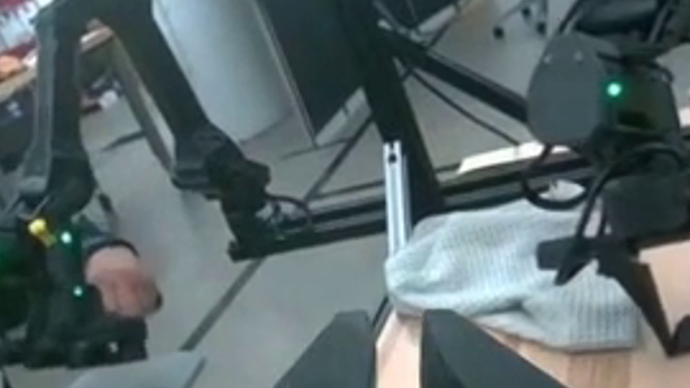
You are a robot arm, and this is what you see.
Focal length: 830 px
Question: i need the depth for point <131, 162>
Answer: ~195.6 in

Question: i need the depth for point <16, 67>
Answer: ~141.4 in

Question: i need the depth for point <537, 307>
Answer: ~27.3 in

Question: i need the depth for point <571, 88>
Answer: ~22.0 in

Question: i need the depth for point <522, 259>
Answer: ~30.7 in

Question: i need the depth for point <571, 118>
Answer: ~22.0 in

